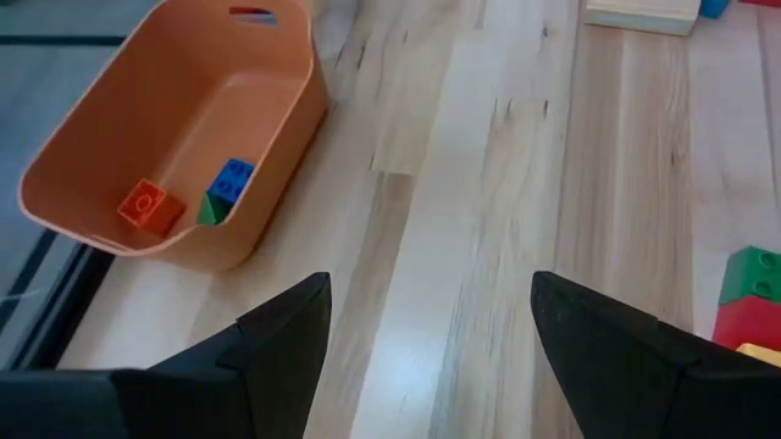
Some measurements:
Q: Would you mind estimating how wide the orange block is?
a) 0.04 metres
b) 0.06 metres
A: a) 0.04 metres
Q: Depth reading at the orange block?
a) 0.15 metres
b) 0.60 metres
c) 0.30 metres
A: c) 0.30 metres
